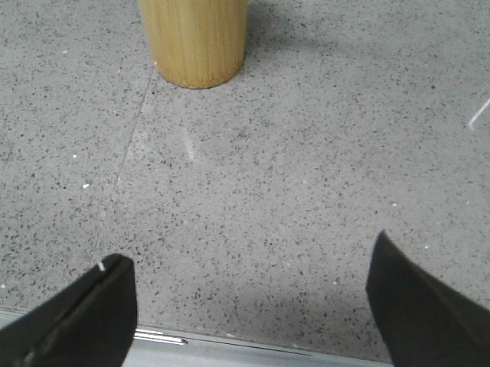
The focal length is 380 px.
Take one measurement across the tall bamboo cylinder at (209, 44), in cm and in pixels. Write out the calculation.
True size ≈ 7.4 cm
Endpoints: (149, 44), (244, 44)
Apparent size = 244 - 149 = 95 px
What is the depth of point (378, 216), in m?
0.266
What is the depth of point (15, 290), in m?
0.237
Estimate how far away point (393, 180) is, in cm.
27.9
